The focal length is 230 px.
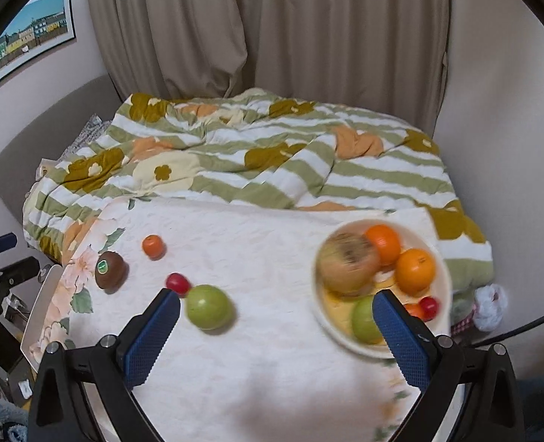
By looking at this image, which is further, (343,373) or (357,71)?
(357,71)

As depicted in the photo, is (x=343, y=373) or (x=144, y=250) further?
(x=144, y=250)

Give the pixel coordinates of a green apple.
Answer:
(209, 307)

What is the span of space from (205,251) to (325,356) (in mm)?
223

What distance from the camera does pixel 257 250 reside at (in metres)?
0.33

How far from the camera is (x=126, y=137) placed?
3.031 feet

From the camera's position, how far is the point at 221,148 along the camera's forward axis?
838mm

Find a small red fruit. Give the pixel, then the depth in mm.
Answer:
(177,283), 278 mm

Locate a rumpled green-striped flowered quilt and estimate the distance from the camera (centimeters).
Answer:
[274, 158], 73.4 centimeters

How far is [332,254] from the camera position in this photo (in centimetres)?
25.0

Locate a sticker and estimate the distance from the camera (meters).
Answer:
[102, 267], 0.274 meters

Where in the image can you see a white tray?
(41,308)

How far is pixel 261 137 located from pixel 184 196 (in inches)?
15.58

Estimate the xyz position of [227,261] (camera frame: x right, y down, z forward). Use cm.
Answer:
(-6.4, 5.8, 32.3)

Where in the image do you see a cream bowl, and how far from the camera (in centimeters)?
[334, 331], 21.8 centimeters

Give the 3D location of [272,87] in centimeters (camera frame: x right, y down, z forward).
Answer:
(0.2, -81.0, 123.7)

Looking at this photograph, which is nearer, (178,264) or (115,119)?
(178,264)

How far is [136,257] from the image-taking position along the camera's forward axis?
1.089 feet

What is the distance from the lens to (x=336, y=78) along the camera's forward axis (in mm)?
1101

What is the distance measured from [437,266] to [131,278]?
46.0cm

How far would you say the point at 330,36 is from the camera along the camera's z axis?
914mm

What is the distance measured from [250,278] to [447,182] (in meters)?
0.79

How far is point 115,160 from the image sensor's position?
2.764 feet
